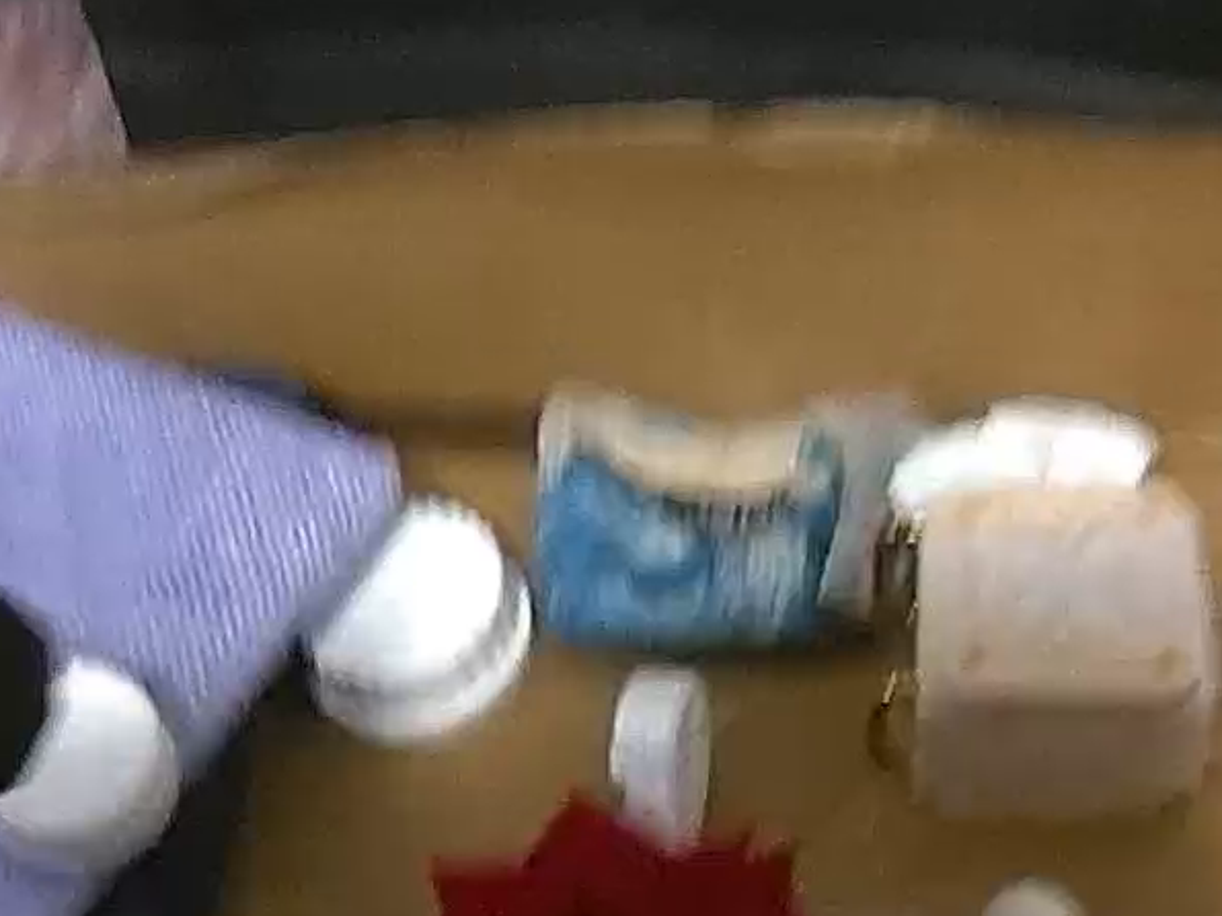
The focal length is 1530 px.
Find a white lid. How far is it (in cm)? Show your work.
Pixel: (93, 799)
Edges: (48, 863), (142, 692)
Apparent size = √((142 - 48)² + (863 - 692)²) = 195 px
Actual size ≈ 2.7 cm
Depth = focal length × actual size / apparent size = 1530 × 2.7 / 195 = 21.2 cm
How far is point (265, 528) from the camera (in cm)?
24.3
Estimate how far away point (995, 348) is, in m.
0.248
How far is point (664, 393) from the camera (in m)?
0.270
